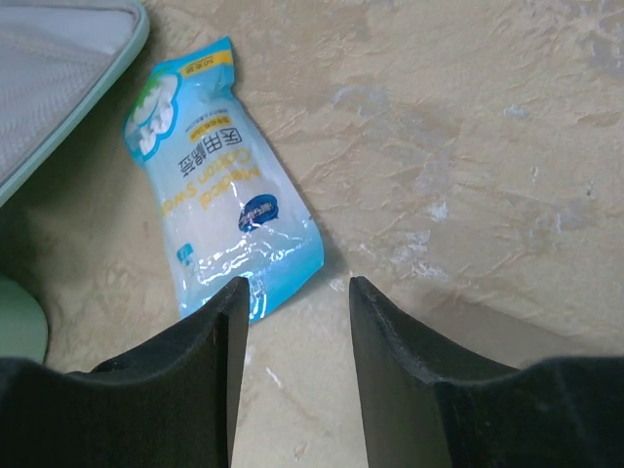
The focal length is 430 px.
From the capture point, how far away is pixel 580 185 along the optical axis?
171 mm

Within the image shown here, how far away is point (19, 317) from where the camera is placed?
10.32 inches

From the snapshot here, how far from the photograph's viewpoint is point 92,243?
0.28 metres

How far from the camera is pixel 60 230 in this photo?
0.966 ft

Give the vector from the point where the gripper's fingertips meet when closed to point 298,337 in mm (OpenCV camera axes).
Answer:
(-2, 33, 58)

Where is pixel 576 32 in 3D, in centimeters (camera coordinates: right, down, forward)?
(11.3, -8.6, 18.3)

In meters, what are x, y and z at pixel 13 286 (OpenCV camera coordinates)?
(-0.206, 0.036, 0.285)

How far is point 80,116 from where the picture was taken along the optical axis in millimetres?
249

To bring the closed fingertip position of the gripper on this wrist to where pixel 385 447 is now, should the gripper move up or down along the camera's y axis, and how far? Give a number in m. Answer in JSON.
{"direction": "down", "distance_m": 0.026}

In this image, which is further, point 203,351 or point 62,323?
point 62,323

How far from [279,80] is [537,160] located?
5.55 inches

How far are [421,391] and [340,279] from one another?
0.479ft

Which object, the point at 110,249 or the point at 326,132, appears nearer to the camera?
the point at 326,132

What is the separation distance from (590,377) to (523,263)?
15.5cm

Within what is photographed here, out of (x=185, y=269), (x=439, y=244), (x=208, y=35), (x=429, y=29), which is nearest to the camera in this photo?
(x=439, y=244)

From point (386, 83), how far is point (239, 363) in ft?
0.52

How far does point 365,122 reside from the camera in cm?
21.5

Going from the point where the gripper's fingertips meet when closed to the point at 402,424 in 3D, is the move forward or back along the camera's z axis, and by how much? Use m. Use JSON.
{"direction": "back", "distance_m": 0.079}

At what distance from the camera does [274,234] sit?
0.21 metres

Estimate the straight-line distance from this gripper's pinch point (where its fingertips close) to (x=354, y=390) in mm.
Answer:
72

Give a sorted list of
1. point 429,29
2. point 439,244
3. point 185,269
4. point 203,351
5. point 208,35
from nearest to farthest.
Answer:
point 203,351
point 439,244
point 429,29
point 185,269
point 208,35

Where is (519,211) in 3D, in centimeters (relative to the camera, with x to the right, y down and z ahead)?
(8.7, -1.0, 17.9)

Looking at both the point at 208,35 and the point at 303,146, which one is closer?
the point at 303,146

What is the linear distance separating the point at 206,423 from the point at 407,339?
0.143ft

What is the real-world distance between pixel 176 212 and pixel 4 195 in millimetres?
92

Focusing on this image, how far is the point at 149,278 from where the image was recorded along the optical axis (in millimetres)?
253

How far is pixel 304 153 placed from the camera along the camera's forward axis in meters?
0.23
